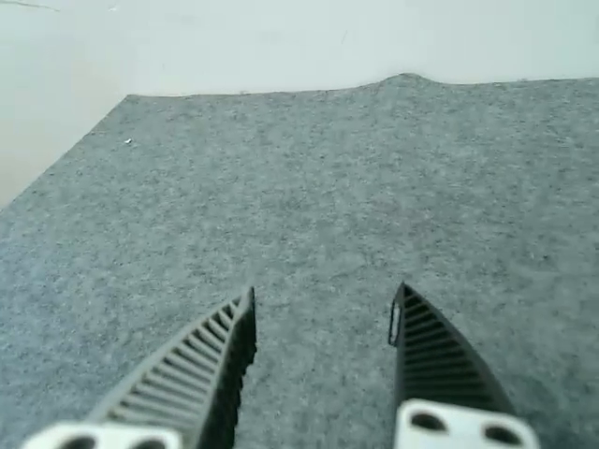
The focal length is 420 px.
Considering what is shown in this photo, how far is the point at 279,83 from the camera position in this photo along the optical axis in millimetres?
480

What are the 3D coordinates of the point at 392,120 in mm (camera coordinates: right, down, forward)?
(89, -100, 399)

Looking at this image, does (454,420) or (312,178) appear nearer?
(454,420)

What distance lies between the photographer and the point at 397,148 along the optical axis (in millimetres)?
365

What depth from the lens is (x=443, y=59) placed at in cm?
41.0

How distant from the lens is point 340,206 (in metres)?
0.328

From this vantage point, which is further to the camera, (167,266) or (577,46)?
(577,46)

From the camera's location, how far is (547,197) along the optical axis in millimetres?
291

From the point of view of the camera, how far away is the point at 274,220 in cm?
33.2

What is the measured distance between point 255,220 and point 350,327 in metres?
0.127

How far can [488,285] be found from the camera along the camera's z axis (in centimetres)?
25.1

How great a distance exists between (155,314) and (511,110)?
1.104 ft

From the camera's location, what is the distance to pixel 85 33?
0.502 metres

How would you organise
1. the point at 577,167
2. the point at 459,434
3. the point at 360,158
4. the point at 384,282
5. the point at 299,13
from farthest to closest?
1. the point at 299,13
2. the point at 360,158
3. the point at 577,167
4. the point at 384,282
5. the point at 459,434

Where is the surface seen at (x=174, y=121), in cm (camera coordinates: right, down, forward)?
(-14.3, -12.1, 49.0)

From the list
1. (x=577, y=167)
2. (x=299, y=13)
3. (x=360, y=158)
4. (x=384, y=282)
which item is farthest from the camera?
(x=299, y=13)

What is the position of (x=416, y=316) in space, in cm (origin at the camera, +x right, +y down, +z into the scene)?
(3.1, 2.4, 11.0)

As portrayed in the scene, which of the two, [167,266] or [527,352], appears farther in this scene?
[167,266]

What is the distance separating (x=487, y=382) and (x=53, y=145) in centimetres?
73.5

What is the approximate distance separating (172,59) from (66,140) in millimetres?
262

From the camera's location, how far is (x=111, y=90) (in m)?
0.554

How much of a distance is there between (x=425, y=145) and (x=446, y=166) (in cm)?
3.4

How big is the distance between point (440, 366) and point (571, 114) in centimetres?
34.8
